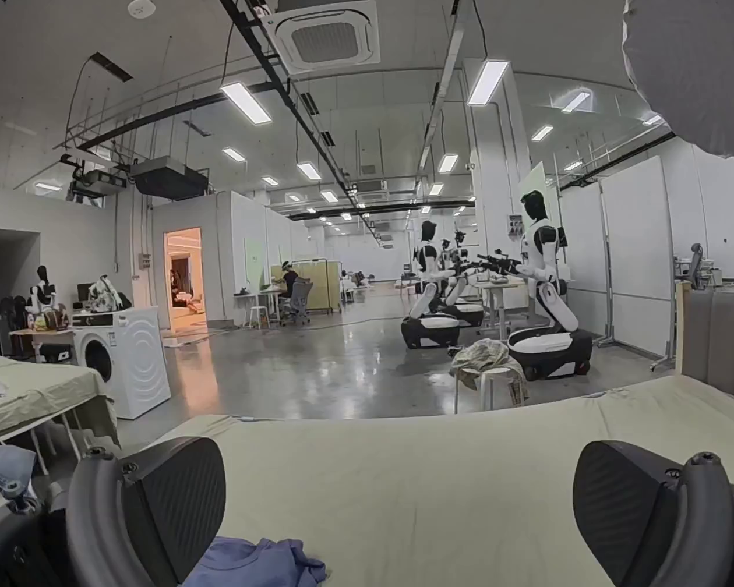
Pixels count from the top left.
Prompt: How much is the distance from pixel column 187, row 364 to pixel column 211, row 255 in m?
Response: 3.70 m

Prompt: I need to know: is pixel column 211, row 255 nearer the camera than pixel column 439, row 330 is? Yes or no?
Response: No

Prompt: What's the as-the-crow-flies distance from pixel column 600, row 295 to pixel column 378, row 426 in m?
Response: 3.36 m

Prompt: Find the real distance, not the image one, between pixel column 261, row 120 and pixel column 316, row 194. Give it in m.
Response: 4.09 m

